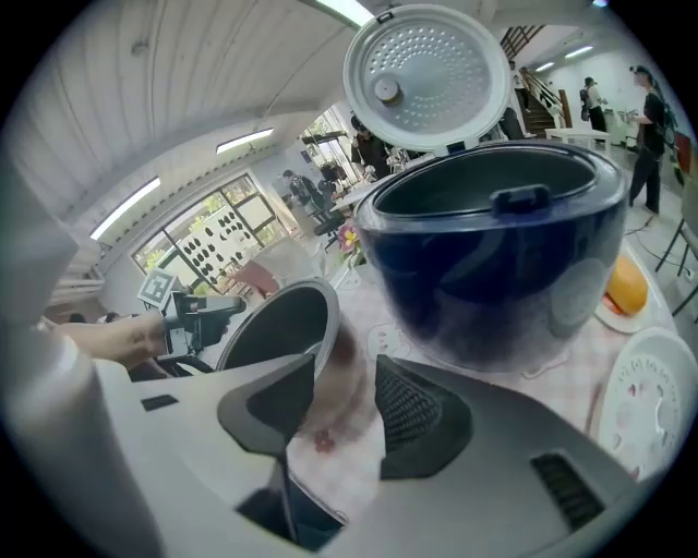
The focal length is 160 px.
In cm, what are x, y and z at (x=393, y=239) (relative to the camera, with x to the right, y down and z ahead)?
(3.1, -2.5, 10.7)

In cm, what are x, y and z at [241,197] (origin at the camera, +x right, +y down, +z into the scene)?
(-285.1, -212.1, 375.5)

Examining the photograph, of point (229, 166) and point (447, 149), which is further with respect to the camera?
point (229, 166)

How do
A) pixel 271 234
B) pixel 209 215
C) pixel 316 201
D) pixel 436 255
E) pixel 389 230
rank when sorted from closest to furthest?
pixel 436 255
pixel 389 230
pixel 316 201
pixel 209 215
pixel 271 234

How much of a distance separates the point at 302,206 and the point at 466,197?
4775 millimetres

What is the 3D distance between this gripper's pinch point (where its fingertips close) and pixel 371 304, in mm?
266

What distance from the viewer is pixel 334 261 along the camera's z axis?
8.550 feet

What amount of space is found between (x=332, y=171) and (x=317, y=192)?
9.274 ft

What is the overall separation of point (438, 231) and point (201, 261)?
4.711 meters

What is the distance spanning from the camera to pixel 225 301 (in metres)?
0.253

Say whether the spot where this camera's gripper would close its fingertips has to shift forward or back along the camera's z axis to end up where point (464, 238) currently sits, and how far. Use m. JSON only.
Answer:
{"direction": "back", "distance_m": 0.036}

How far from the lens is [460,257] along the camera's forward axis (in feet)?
0.253

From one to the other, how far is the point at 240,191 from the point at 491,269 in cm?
523.0

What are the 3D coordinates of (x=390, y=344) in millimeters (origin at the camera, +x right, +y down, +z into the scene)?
(76, 120, 270)

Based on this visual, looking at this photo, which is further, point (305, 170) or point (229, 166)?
point (305, 170)

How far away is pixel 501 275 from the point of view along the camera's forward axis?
66mm

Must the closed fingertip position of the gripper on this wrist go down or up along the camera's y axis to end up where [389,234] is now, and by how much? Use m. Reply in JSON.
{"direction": "up", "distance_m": 0.081}

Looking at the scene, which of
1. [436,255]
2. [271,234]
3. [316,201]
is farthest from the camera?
[271,234]

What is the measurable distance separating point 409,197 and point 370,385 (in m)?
0.292

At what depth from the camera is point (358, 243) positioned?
337mm

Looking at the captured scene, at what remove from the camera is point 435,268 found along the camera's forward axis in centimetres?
9.4

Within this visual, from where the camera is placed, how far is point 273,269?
5.003 feet

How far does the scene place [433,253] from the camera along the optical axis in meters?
0.088

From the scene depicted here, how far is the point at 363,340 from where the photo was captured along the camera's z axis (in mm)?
304

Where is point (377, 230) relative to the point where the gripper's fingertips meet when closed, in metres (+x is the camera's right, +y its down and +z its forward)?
(0.029, -0.087, 0.012)

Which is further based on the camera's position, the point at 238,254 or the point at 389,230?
the point at 238,254

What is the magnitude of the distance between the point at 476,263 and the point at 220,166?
508.4 centimetres
